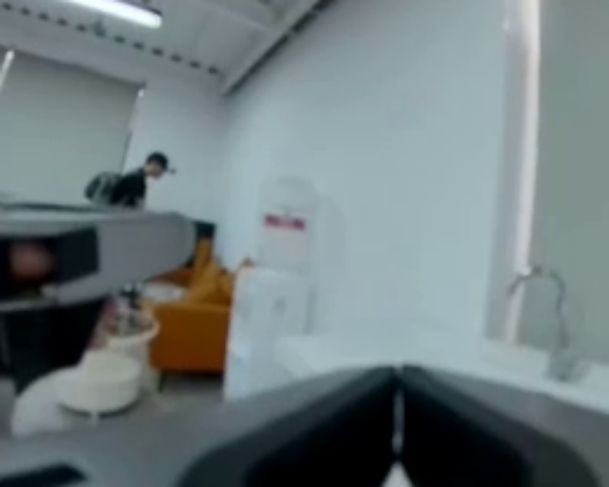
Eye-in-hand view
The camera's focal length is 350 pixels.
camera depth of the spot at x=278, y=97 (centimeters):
277.8
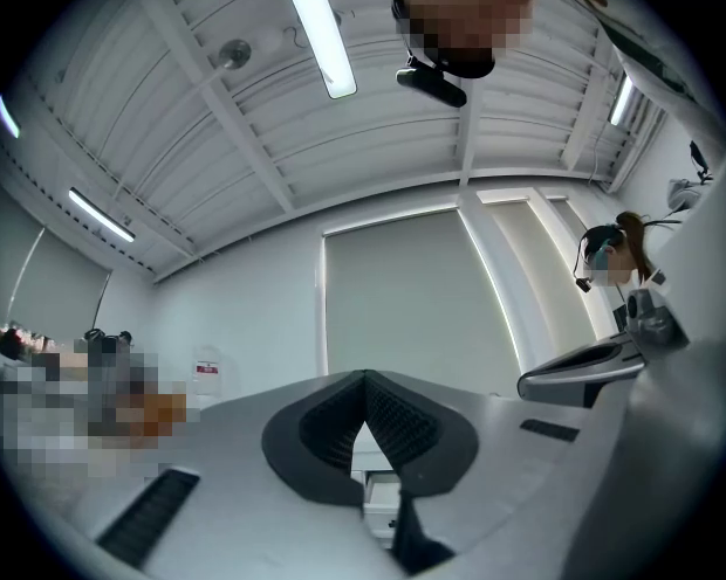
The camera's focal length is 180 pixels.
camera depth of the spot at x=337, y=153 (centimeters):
139.5
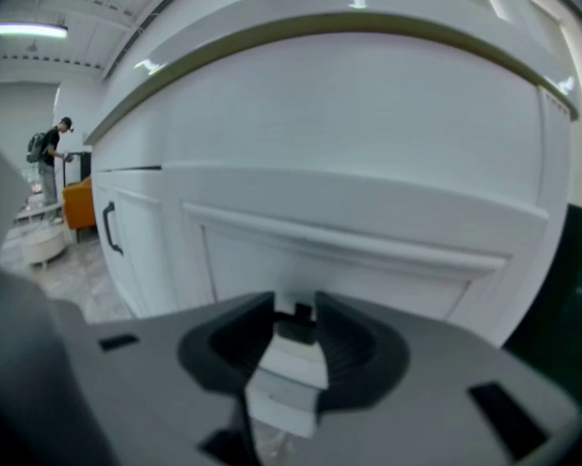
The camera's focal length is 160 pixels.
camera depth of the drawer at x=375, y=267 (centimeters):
9.6
